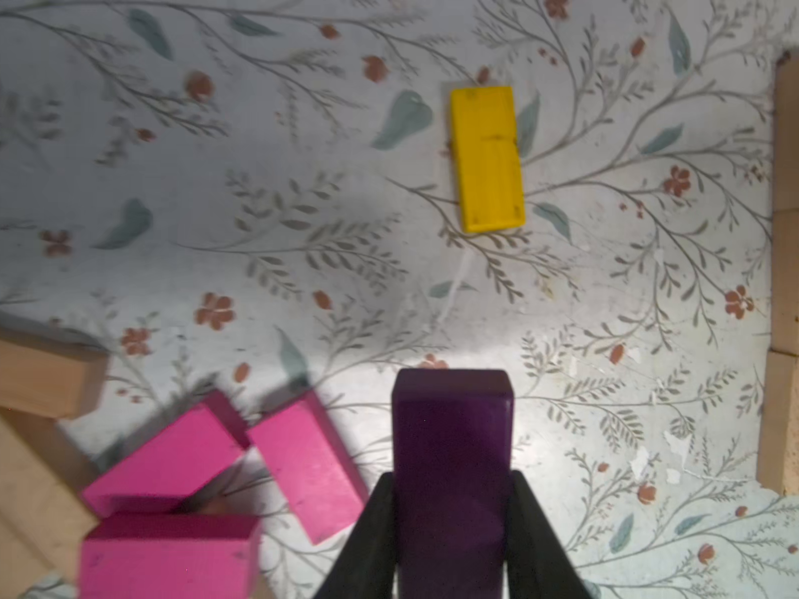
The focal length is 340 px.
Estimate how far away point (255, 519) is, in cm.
14.7
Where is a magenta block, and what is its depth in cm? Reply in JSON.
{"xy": [296, 440], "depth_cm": 14.9}
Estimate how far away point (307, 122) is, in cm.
15.4
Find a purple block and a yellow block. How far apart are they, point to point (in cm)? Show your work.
Purple block: pixel (453, 408), depth ~ 6.8 cm
Yellow block: pixel (483, 107), depth ~ 15.1 cm
Gap across the image ~ 10.2 cm
Depth gap = 15.1 - 6.8 = 8.3 cm
Total distance = sqrt(gap across the image**2 + depth gap**2) = sqrt(10.2**2 + 8.3**2) = 13.2 cm
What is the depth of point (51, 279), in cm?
14.4
